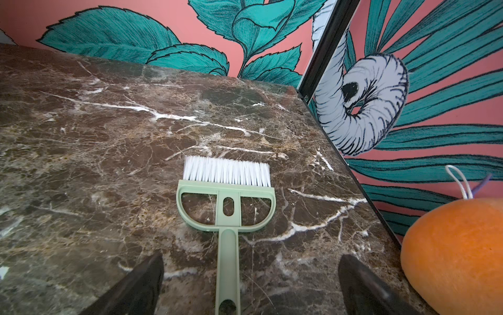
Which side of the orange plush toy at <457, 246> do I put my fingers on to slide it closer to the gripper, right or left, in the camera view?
right
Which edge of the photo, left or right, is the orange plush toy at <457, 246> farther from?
left
